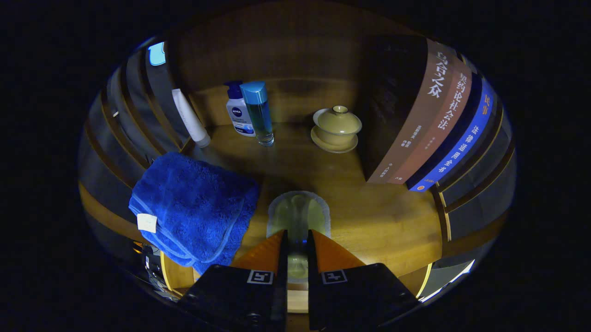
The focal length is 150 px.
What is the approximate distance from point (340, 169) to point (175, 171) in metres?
0.254

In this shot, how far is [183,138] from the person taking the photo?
0.254 metres

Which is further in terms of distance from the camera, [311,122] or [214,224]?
[311,122]

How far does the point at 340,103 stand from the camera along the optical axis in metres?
0.259

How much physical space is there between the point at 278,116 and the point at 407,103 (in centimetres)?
25.6

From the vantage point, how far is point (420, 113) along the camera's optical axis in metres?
0.102

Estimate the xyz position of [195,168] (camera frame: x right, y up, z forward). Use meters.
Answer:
(-0.138, 0.005, 0.168)

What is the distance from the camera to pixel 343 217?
19.6 centimetres

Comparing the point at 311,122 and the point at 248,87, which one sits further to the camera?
the point at 311,122

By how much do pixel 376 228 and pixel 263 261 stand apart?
0.560 ft

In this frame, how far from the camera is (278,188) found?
0.746 ft

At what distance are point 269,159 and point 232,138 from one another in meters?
0.117

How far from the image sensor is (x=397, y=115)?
13.0cm

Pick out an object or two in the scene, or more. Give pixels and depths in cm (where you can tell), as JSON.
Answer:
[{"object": "white pump bottle", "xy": [239, 115], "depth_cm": 24.5}, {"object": "lidded yellow tea bowl", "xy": [337, 129], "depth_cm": 21.7}, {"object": "blue-capped clear bottle", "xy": [258, 113]}, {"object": "wooden countertop", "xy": [369, 216], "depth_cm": 19.3}, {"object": "pale translucent packet", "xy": [298, 212]}, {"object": "white tube", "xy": [190, 117], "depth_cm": 21.4}]

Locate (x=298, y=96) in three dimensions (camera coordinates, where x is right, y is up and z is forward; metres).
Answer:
(-0.002, 0.166, 0.254)

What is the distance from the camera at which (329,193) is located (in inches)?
8.63

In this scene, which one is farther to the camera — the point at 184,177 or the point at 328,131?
the point at 328,131

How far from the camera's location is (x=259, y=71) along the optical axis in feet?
0.672
